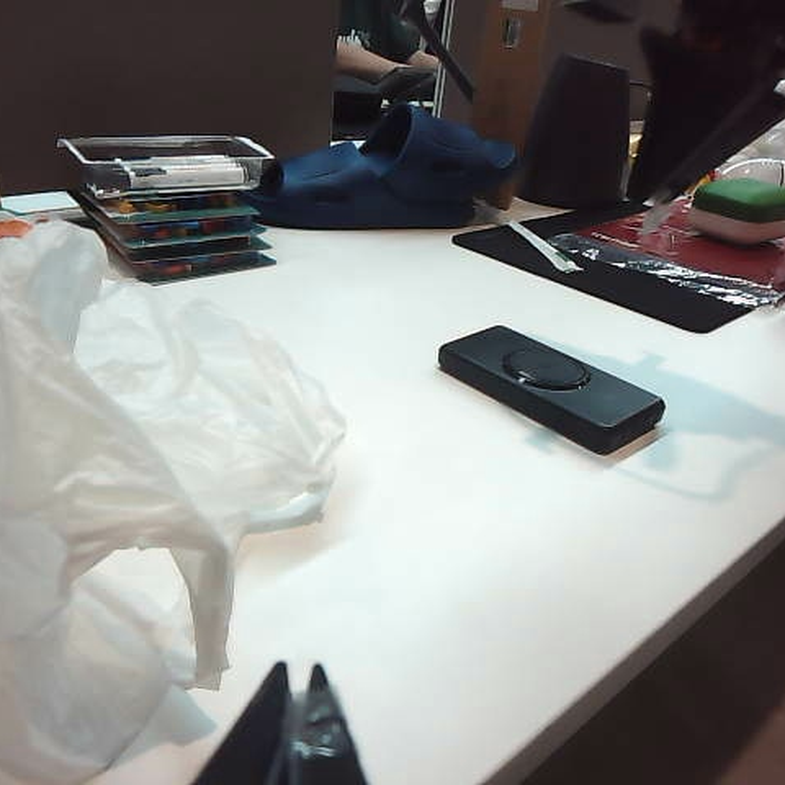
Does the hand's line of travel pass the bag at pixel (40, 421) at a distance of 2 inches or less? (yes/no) no
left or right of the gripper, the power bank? right
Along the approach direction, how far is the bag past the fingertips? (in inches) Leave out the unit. 4.3
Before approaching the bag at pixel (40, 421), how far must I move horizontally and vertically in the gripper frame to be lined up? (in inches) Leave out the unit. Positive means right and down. -3.2, 1.0
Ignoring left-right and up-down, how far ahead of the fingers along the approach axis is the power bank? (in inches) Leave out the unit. 13.3
